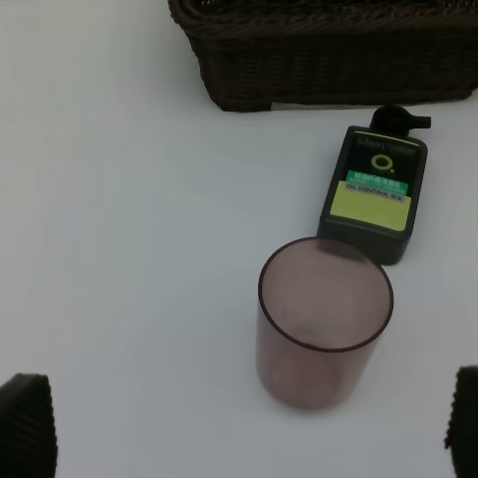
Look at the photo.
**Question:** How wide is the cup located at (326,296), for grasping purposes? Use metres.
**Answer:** 0.063m

